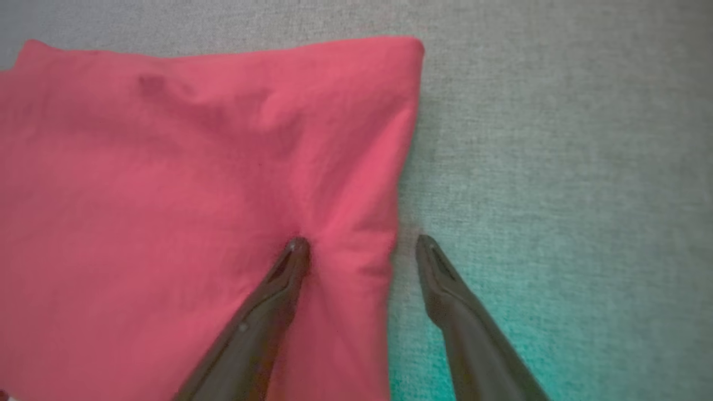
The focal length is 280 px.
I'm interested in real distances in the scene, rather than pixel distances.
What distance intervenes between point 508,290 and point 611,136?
0.067 metres

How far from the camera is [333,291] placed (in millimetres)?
91

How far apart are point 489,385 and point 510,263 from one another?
47mm

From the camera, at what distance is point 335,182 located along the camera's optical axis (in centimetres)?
9.8

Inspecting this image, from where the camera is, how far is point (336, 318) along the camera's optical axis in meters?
0.091

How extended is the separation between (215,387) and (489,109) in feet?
0.395

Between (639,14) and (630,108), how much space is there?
0.046m

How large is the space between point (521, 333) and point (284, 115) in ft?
0.358

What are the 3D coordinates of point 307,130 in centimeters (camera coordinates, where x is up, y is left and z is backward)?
(3.2, 1.7, -9.6)

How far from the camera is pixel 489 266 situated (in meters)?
0.094

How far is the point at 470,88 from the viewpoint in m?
0.106

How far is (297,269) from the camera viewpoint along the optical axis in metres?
0.090

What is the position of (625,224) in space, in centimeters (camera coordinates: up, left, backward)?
(-0.1, -9.0, -8.8)

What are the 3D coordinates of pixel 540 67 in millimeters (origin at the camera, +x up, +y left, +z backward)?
(60, -71, -103)

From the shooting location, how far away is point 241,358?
0.202 ft

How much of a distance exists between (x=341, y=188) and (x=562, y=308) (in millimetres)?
84

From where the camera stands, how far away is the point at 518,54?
10.6 centimetres

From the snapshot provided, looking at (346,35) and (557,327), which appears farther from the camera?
(346,35)

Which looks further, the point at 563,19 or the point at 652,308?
the point at 563,19

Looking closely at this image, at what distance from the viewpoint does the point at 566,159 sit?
3.74 inches

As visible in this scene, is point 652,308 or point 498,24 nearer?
point 652,308
